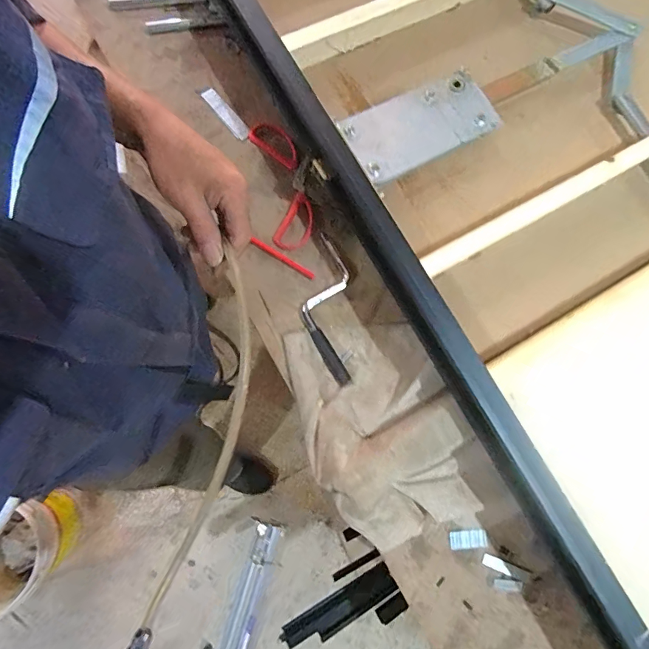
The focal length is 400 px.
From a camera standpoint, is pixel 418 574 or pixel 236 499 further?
pixel 236 499

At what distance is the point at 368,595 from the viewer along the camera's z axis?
0.839 metres

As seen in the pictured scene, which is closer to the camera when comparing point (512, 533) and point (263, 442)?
point (512, 533)

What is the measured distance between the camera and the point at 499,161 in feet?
1.992

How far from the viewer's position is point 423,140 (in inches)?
22.07

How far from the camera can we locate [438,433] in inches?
20.51

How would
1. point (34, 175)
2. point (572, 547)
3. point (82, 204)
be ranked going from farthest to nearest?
point (572, 547)
point (82, 204)
point (34, 175)

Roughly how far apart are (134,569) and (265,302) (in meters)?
1.188

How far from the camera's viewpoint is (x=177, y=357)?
1.439ft

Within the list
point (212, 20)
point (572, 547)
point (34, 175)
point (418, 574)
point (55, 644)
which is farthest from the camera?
point (55, 644)

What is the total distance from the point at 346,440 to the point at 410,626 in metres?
1.183

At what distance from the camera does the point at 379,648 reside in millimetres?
1288

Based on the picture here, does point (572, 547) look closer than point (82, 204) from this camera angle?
No

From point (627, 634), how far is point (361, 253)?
0.559 meters

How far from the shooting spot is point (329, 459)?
526 mm

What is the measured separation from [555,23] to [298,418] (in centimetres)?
118.4

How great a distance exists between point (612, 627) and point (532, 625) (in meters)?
0.152

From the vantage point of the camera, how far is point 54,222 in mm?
258

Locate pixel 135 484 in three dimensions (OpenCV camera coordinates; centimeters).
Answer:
(-30.7, 25.9, 65.6)

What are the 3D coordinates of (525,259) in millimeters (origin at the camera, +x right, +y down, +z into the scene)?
(292, -95, 584)

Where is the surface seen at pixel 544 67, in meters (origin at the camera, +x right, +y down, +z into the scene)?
(0.336, -0.393, 0.617)

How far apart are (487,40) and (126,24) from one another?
0.595 meters

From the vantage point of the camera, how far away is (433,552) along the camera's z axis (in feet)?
1.843
